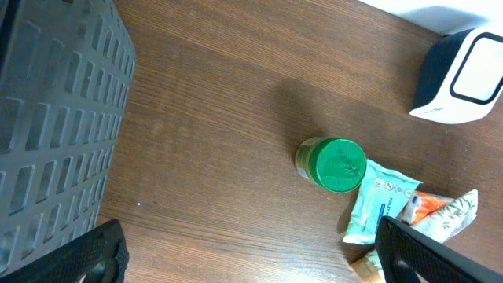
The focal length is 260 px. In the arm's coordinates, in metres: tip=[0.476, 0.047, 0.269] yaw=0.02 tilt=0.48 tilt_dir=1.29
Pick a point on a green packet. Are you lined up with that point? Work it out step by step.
Green packet: pixel (387, 187)
Going straight down, the gripper lands at: (222, 165)
Error right in the picture ≈ 0.240 m
Error up in the picture ≈ -0.033 m
Picture right, in the arm's axes = (cos(yaw), sin(yaw)) = (cos(0.02), sin(0.02)) = (1.000, 0.020)
Picture up, in the arm's axes = (-sin(yaw), cos(yaw)) = (-0.020, 1.000)
Move = error right × picture right + error up × picture up = 0.240 × (1.000, 0.020) + (-0.033) × (-0.020, 1.000) = (0.241, -0.028) m
New position = tip + move = (0.476, 0.047) + (0.241, -0.028) = (0.717, 0.019) m
Distance to move = √(0.241² + (-0.028)²) = 0.243 m
Lined up (within 0.02 m)? 0.243 ≥ 0.02, so no
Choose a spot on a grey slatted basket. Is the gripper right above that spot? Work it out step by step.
Grey slatted basket: pixel (68, 54)
Going straight down, the gripper lands at: (222, 165)
Error right in the picture ≈ -0.104 m
Error up in the picture ≈ 0.088 m
Picture right, in the arm's axes = (cos(yaw), sin(yaw)) = (cos(0.02), sin(0.02)) = (1.000, 0.020)
Picture up, in the arm's axes = (-sin(yaw), cos(yaw)) = (-0.020, 1.000)
Move = error right × picture right + error up × picture up = -0.104 × (1.000, 0.020) + 0.088 × (-0.020, 1.000) = (-0.106, 0.086) m
New position = tip + move = (0.476, 0.047) + (-0.106, 0.086) = (0.370, 0.133) m
Distance to move = √((-0.106)² + 0.086²) = 0.136 m
Lined up (within 0.02 m)? 0.136 ≥ 0.02, so no
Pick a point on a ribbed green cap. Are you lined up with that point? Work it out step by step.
Ribbed green cap: pixel (338, 159)
Going straight down, the gripper lands at: (222, 165)
Error right in the picture ≈ 0.133 m
Error up in the picture ≈ 0.012 m
Picture right, in the arm's axes = (cos(yaw), sin(yaw)) = (cos(0.02), sin(0.02)) = (1.000, 0.020)
Picture up, in the arm's axes = (-sin(yaw), cos(yaw)) = (-0.020, 1.000)
Move = error right × picture right + error up × picture up = 0.133 × (1.000, 0.020) + 0.012 × (-0.020, 1.000) = (0.133, 0.015) m
New position = tip + move = (0.476, 0.047) + (0.133, 0.015) = (0.609, 0.062) m
Distance to move = √(0.133² + 0.015²) = 0.134 m
Lined up (within 0.02 m)? 0.134 ≥ 0.02, so no
